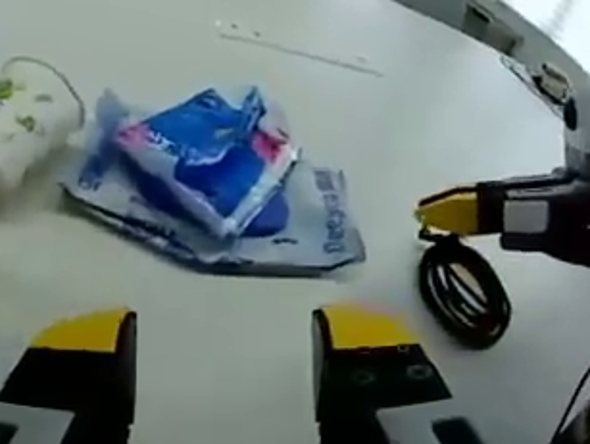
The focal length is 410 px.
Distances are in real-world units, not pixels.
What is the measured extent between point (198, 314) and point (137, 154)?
11.1 cm

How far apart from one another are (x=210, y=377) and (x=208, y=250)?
81 millimetres

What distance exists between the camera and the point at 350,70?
57.7 centimetres

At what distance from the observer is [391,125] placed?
50.6 centimetres

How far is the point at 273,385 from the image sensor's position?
225mm

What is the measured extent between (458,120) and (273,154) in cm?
44.0

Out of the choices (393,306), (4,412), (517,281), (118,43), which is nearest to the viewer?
(4,412)

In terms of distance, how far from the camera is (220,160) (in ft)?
0.885

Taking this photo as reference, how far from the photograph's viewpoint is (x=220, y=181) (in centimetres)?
28.0

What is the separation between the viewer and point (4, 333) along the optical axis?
0.166 metres

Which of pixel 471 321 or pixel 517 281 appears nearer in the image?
pixel 471 321

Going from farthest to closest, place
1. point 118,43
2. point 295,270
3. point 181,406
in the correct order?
point 118,43, point 295,270, point 181,406

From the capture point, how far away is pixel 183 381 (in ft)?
0.664

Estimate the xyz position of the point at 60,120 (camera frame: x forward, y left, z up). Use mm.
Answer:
(215, 144, 59)

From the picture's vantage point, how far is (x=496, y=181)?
273 mm

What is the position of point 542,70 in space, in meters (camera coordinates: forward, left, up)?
(1.454, -1.121, 0.577)

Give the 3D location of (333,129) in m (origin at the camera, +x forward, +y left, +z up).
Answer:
(0.437, -0.043, 0.100)

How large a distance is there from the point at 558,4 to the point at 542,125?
72.83 inches

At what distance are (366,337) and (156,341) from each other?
0.147 m

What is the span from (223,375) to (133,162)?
14.9cm

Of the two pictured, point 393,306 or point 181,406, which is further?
point 393,306

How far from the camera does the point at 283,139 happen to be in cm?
34.6
